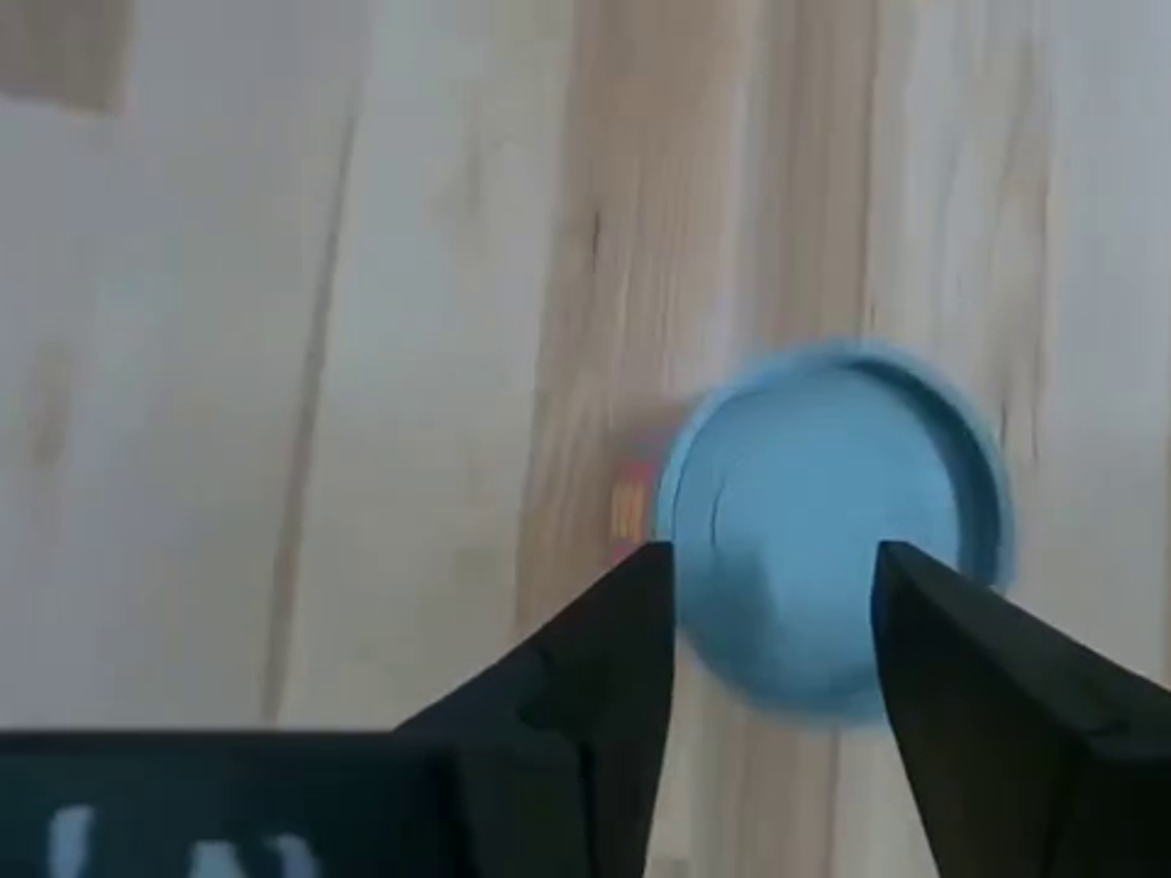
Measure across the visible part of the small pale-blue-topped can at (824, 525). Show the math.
Actual size ≈ 6.2 cm
Edges: (701, 658), (952, 388)
Size in the image = √((952 − 701)² + (658 − 388)²) = 369 px
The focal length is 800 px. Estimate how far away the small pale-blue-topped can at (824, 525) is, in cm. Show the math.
Distance from the camera = focal length × actual size ÷ size in the image = 800 × 6.2 ÷ 369 = 13.4 cm
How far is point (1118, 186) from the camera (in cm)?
21.6
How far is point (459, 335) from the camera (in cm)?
16.7
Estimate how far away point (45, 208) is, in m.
0.149
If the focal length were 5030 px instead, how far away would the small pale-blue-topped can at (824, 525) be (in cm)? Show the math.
Distance from the camera = focal length × actual size ÷ size in the image = 5030 × 6.2 ÷ 369 = 84.5 cm
